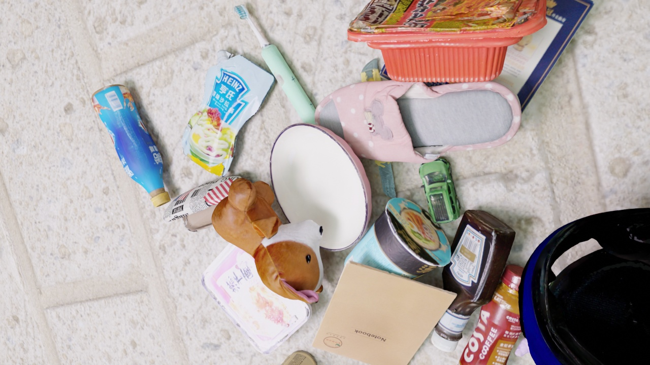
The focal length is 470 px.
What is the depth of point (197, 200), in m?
0.720
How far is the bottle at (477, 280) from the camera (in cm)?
62.2
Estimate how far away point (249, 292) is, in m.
0.733
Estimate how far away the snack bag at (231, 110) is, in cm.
74.1
